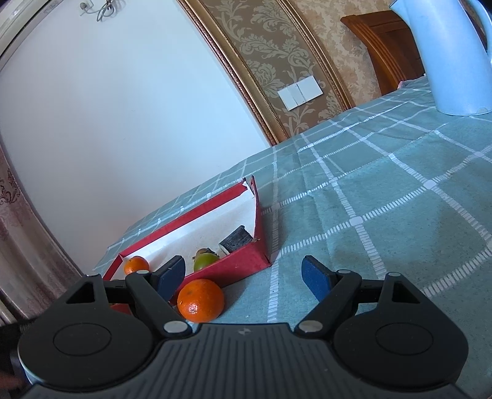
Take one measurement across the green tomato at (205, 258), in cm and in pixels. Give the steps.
Actual size ≈ 2.6 cm
Edge pixels: (193, 264), (215, 254)
Apparent size = √((215 - 193)² + (264 - 254)²) = 24 px
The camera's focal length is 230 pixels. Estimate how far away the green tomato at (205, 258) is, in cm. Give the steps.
Depth = focal length · actual size / apparent size = 230 · 2.6 / 24 = 24.9 cm
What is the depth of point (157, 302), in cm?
6.8
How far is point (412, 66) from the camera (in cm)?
72.0
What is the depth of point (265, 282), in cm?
20.2
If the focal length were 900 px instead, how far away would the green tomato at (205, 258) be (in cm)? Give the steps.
Depth = focal length · actual size / apparent size = 900 · 2.6 / 24 = 97.5 cm
